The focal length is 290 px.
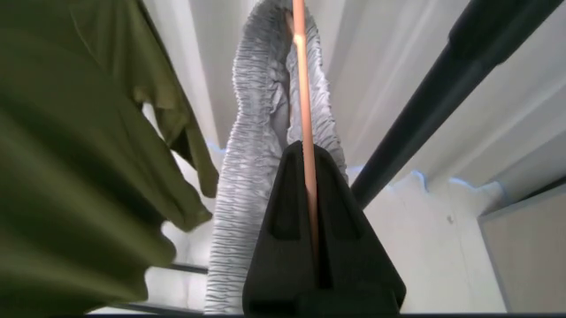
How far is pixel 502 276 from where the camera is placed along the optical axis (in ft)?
3.605

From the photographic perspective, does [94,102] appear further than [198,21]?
No

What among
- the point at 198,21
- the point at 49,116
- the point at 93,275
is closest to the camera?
the point at 49,116

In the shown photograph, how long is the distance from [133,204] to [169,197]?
0.072 m

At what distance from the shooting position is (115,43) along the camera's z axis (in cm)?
31.4

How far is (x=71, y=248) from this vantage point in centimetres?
36.3

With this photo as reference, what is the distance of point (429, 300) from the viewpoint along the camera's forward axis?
3.382ft

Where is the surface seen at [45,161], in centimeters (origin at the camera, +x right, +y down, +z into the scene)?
(-24.5, 0.4, 29.4)

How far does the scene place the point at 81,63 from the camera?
29.3 centimetres

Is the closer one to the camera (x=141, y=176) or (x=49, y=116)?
(x=49, y=116)

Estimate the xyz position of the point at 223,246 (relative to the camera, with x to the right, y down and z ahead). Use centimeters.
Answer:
(-3.2, 5.1, 16.3)

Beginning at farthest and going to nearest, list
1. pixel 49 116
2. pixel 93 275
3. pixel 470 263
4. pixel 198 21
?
pixel 470 263 → pixel 198 21 → pixel 93 275 → pixel 49 116

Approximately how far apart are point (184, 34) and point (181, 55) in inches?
3.36

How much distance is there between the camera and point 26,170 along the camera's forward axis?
284 millimetres

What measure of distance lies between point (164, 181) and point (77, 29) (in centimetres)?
26.0

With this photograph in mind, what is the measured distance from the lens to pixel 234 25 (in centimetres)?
73.1

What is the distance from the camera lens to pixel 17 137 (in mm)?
263

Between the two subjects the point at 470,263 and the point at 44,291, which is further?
the point at 470,263

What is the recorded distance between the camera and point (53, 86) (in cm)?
27.7

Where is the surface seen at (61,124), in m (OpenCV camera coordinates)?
(-0.230, -0.036, 0.297)

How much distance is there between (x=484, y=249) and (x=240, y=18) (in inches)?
50.65

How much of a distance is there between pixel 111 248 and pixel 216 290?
1.176 ft
